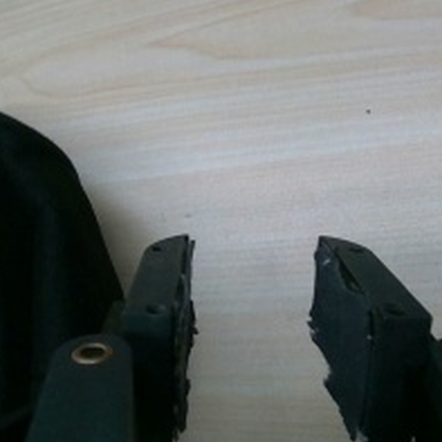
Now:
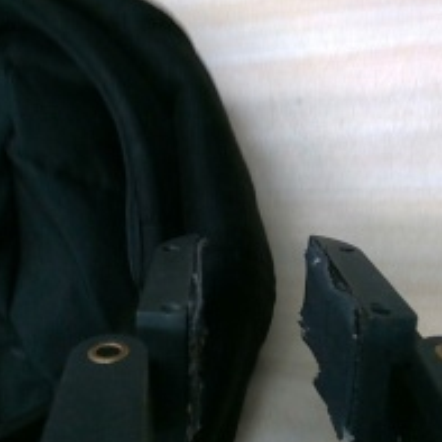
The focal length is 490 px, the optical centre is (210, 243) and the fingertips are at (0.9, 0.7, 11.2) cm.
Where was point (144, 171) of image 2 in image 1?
out of view
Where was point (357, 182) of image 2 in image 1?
[242, 294]
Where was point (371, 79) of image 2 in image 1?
[253, 193]
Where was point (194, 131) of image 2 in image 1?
[47, 254]
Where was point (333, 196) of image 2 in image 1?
[219, 309]
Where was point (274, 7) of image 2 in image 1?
[166, 129]
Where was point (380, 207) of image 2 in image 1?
[265, 319]
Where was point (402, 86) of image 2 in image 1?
[282, 199]
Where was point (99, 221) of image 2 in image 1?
out of view
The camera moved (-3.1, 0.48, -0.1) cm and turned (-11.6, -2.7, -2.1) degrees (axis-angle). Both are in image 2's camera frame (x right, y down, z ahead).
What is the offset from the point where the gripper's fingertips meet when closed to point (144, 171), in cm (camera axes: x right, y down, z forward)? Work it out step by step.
Same point in image 1: out of view, so can't triangulate
Depth ≈ 10.9 cm
Right of the camera = (x − centre x) × depth ÷ focal length = (144 − 210) × 10.9 ÷ 490 = -1.5 cm
Down from the camera = (y − centre y) × depth ÷ focal length = (171 − 243) × 10.9 ÷ 490 = -1.6 cm
Offset = (right, down, depth) − fingertips = (-1.5, -1.6, 10.9) − (0.9, 0.7, 11.2) = (-2.4, -2.3, -0.3) cm
Is that point where the fingertips would close? no
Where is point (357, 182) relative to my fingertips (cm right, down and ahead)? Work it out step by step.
Same point in image 1: (242, 294)
Lens distortion: small
Without the rotation = (242, 294) rotated by (11.6, 2.7, 2.1) degrees = (265, 196)
Disparity in x = 265 − 357 = -92 px
Pixels from centre = 265 − 210 = 55 px
Depth = (focal length × move right − pixels from centre × move ahead) ÷ disparity = (490 × (-3.1) − 55 × (-0.1)) ÷ (-92) = (-1519 − (-5.5)) ÷ (-92) = -1513.5 ÷ (-92) = 16.5 cm
Right of the camera = (x − centre x) × depth ÷ focal length = (357 − 210) × 16.5 ÷ 490 = 5.0 cm
Down from the camera = (y − centre y) × depth ÷ focal length = (182 − 243) × 16.5 ÷ 490 = -2.1 cm
Offset = (right, down, depth) − fingertips = (5.0, -2.1, 16.5) − (0.9, 0.7, 11.2) = (4.1, -2.8, 5.3) cm
Is that point where the fingertips would close? no
